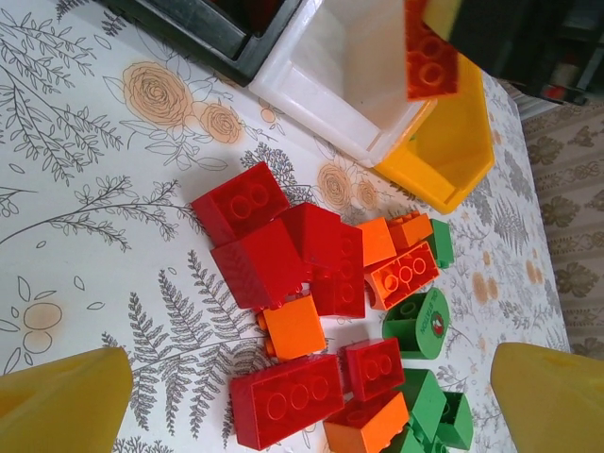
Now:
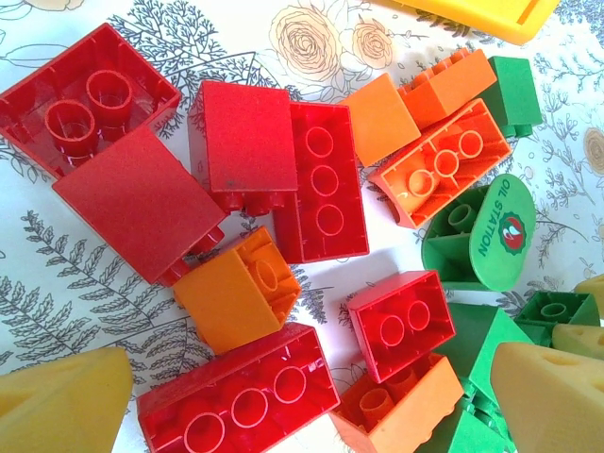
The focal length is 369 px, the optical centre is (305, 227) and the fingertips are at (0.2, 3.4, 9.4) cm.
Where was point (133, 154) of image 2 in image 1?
[275, 232]
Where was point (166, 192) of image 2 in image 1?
[285, 257]
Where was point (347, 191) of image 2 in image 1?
[357, 278]
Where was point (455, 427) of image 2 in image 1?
[402, 444]
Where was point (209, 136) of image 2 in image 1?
[306, 231]
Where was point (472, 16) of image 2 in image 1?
[420, 191]
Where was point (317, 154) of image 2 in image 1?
[345, 253]
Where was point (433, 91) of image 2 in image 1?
[403, 231]
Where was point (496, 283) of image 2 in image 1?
[428, 353]
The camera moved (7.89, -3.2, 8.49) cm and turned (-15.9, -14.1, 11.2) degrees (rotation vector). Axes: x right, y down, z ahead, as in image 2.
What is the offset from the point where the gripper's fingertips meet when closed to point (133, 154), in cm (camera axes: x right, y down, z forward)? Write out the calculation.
Same point in image 1: (275, 232)
Lens distortion: small
With the camera's turn undone = (275, 232) rotated by (15.9, 14.1, -11.2) degrees = (358, 124)
Shift in x = 358 − 133 = 225 px
Pixels from centre = 358 − 305 = 53 px
Depth = (focal length × move right − pixels from centre × move ahead) ÷ shift = (369 × 7.89 − 53 × 8.49) ÷ 225 = (2911.41 − 449.97) ÷ 225 = 2461.44 ÷ 225 = 10.9 cm
Right of the camera = (x − centre x) × depth ÷ focal length = (133 − 305) × 10.9 ÷ 369 = -5.1 cm
Down from the camera = (y − centre y) × depth ÷ focal length = (154 − 227) × 10.9 ÷ 369 = -2.2 cm
Offset = (right, down, depth) − fingertips = (-5.1, -2.2, 10.9) − (0.2, 3.4, 9.4) = (-5.3, -5.6, 1.5) cm
Between the fingers? no
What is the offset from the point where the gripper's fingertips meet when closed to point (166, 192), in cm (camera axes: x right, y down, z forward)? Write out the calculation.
Same point in image 1: (285, 257)
Lens distortion: small
With the camera's turn undone = (285, 257) rotated by (15.9, 14.1, -11.2) degrees = (373, 148)
Shift in x = 373 − 166 = 207 px
Pixels from centre = 373 − 305 = 68 px
Depth = (focal length × move right − pixels from centre × move ahead) ÷ shift = (369 × 7.89 − 68 × 8.49) ÷ 207 = (2911.41 − 577.32) ÷ 207 = 2334.09 ÷ 207 = 11.3 cm
Right of the camera = (x − centre x) × depth ÷ focal length = (166 − 305) × 11.3 ÷ 369 = -4.3 cm
Down from the camera = (y − centre y) × depth ÷ focal length = (192 − 227) × 11.3 ÷ 369 = -1.1 cm
Offset = (right, down, depth) − fingertips = (-4.3, -1.1, 11.3) − (0.2, 3.4, 9.4) = (-4.5, -4.5, 1.9) cm
Between the fingers? no
